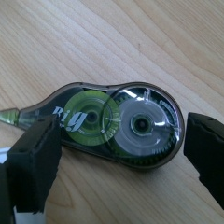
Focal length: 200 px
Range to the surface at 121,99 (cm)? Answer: 11.2 cm
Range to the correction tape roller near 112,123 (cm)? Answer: 10.9 cm
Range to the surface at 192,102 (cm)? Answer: 13.8 cm
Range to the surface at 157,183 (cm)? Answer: 12.1 cm
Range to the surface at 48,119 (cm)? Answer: 8.4 cm
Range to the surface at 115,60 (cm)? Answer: 13.5 cm
